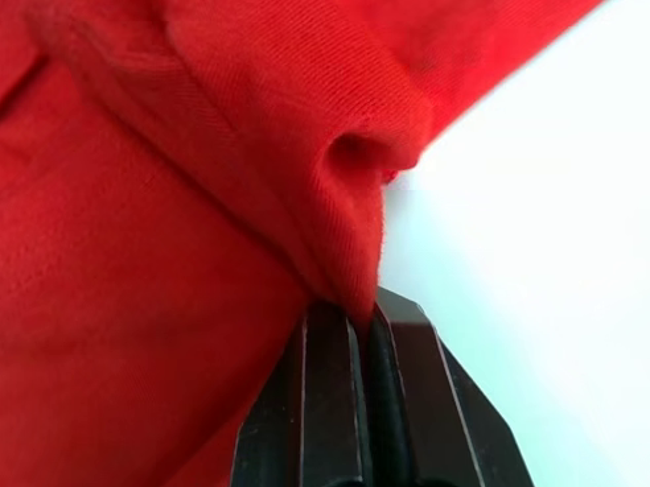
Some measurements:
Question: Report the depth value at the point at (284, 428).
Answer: Somewhere near 2.4 inches.

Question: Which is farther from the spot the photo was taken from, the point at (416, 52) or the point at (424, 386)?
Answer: The more distant is the point at (416, 52).

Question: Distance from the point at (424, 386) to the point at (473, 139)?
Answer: I'd say 2.2 inches.

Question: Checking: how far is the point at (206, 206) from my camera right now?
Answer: Roughly 3.6 inches.

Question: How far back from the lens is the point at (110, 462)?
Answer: 3.5 inches, roughly.

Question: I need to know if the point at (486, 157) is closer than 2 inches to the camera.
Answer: no

